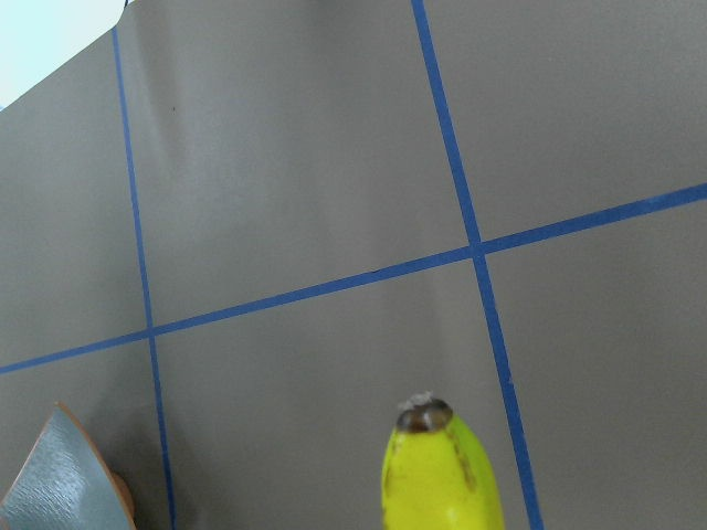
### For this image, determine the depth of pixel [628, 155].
~0.354 m

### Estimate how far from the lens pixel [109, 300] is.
~0.641 m

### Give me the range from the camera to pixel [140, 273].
~0.614 m

